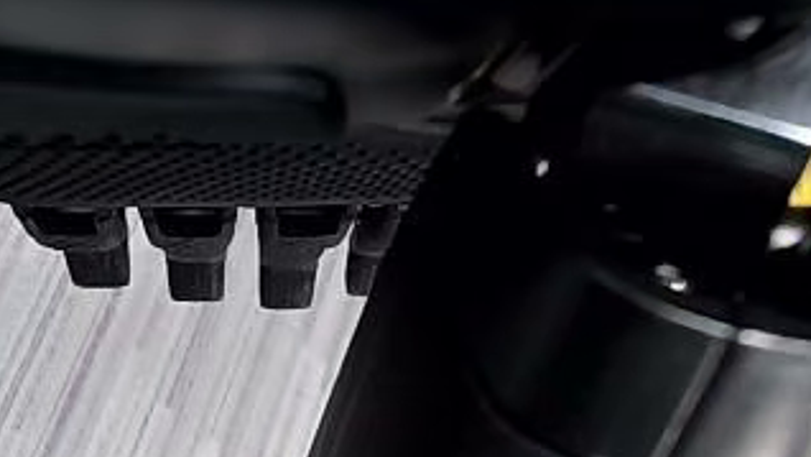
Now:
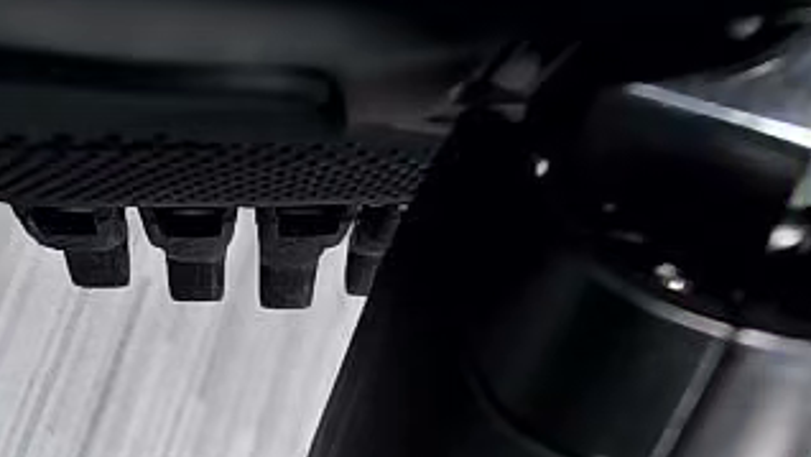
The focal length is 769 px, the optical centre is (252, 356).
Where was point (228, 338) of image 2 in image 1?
[198, 345]
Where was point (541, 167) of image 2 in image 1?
on the gripper
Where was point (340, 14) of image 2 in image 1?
on the gripper
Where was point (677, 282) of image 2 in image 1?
on the gripper
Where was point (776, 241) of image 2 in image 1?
on the gripper
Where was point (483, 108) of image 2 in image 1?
on the gripper
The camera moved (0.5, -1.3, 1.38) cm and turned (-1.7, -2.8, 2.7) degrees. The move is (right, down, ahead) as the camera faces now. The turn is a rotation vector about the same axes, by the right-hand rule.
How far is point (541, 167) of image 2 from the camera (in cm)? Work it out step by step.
Same point in image 1: it moves with the camera, so can't triangulate
Depth by eye ≈ 5.7 cm
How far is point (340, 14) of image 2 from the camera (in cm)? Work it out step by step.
Same point in image 1: it moves with the camera, so can't triangulate
Depth by eye ≈ 5.2 cm
